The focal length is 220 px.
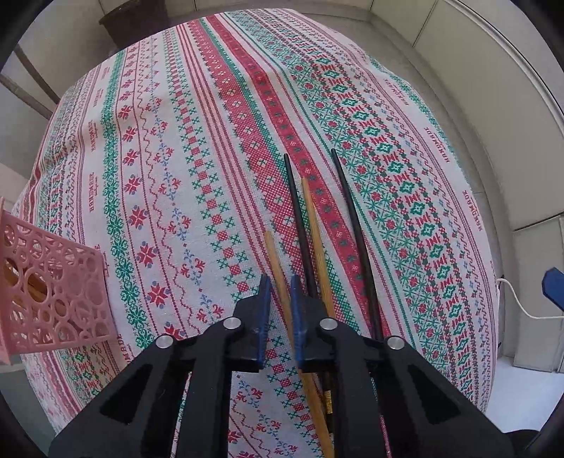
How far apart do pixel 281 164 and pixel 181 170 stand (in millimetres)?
60

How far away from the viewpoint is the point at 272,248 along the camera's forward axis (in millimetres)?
109

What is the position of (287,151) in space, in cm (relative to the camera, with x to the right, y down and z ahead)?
(0.3, -4.7, 12.3)

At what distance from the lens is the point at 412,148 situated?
0.128 meters

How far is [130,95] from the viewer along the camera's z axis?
0.126 meters

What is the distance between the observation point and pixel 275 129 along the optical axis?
12.6 centimetres

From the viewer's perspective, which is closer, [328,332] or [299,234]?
[328,332]

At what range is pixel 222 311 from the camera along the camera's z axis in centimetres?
10.3

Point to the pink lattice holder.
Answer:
(53,289)

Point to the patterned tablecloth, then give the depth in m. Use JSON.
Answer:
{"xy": [197, 148], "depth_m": 0.122}

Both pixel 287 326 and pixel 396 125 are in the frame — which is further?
pixel 396 125

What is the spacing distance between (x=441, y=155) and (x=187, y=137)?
0.186 m

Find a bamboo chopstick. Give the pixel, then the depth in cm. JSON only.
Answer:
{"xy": [273, 252], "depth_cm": 10.9}

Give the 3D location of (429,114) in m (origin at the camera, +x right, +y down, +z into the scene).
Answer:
(0.129, -0.101, 0.138)

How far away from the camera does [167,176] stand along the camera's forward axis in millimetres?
118

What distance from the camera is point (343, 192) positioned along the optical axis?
11.8 cm

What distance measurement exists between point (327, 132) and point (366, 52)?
0.136 m

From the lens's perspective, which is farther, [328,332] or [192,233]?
[192,233]

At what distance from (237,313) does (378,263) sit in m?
0.078

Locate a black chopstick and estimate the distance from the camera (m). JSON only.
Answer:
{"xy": [298, 211], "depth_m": 0.114}

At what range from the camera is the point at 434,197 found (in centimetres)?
12.0
